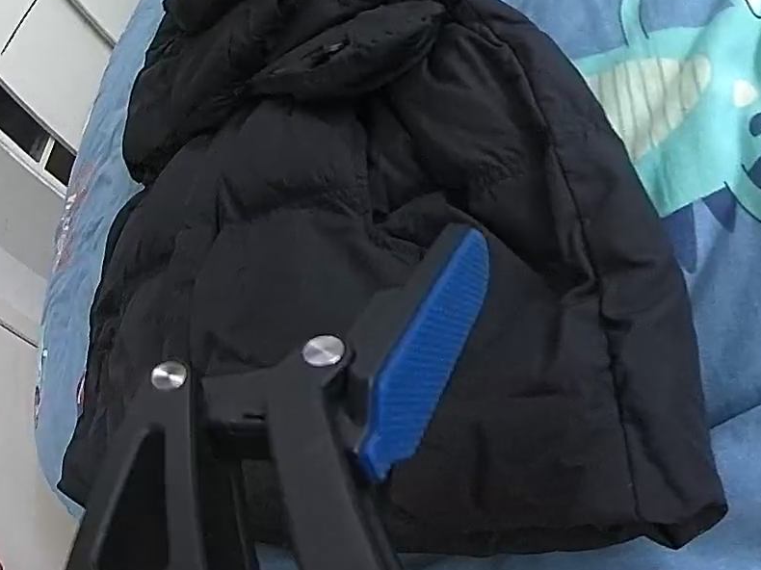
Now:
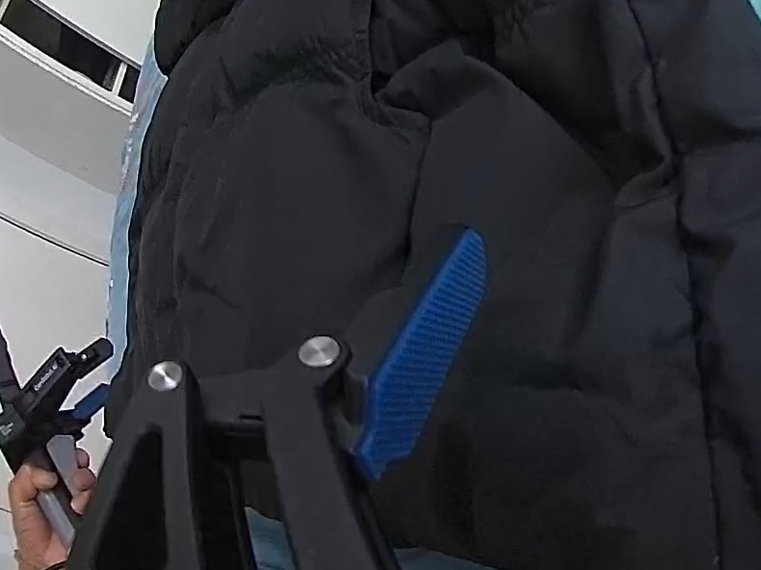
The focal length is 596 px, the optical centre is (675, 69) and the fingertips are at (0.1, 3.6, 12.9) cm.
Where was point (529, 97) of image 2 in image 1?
[496, 237]
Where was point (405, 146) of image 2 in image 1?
[404, 265]
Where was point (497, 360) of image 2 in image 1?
[496, 382]
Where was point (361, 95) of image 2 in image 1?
[366, 226]
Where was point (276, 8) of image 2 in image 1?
[281, 145]
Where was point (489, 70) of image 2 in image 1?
[467, 217]
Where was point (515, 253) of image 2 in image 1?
[495, 334]
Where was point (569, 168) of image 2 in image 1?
[528, 284]
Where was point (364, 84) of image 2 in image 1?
[367, 217]
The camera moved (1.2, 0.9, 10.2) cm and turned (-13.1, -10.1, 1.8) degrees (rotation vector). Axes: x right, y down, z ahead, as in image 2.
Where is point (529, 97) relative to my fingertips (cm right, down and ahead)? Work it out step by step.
Match in image 1: (496, 237)
Lens distortion: too large to triangulate
Depth by eye ~ 18.2 cm
Right of the camera = (x - centre x) * depth / focal length = (529 - 675) * 18.2 / 596 = -4.5 cm
Down from the camera = (y - centre y) * depth / focal length = (97 - 69) * 18.2 / 596 = 0.9 cm
From the fingertips = (right, down, depth) - fingertips = (-4.5, 0.9, 18.2) - (0.1, 3.6, 12.9) = (-4.6, -2.7, 5.3) cm
Between the fingers? no
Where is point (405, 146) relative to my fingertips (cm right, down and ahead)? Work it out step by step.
Match in image 1: (404, 265)
Lens distortion: too large to triangulate
Depth by eye ~ 18.8 cm
Right of the camera ~ -9.3 cm
Down from the camera ~ 2.6 cm
From the fingertips = (right, down, depth) - fingertips = (-9.3, 2.6, 18.8) - (0.1, 3.6, 12.9) = (-9.4, -1.0, 5.9) cm
Between the fingers? no
